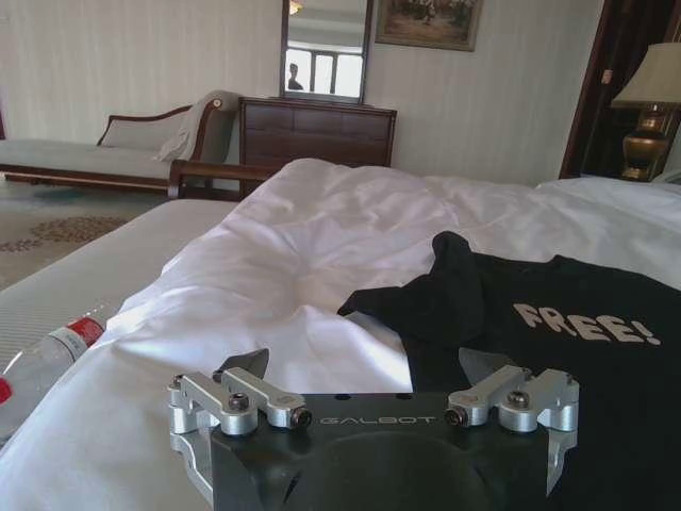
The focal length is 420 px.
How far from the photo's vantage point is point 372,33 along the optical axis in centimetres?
331.2

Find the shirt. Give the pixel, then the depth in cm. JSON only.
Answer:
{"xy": [553, 351], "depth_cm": 44.2}

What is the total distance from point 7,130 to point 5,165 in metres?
0.841

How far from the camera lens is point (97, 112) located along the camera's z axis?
3.505 metres

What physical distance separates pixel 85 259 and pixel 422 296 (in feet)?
2.927

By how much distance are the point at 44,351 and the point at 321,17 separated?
3381 mm

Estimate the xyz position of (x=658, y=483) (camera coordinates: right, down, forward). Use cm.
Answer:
(22.3, 15.8, 29.5)

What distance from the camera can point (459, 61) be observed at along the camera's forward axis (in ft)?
11.130

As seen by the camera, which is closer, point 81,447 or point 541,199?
point 81,447

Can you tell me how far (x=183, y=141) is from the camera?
2983mm

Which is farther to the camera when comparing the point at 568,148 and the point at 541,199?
the point at 568,148

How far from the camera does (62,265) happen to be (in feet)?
3.211

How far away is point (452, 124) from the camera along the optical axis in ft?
11.667

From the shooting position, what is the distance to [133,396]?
0.879 ft

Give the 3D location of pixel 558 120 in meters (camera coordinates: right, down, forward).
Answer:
(1.834, -1.192, 3.546)

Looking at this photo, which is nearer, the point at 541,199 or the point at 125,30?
the point at 541,199

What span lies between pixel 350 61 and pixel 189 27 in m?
1.301

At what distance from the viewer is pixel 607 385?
389mm
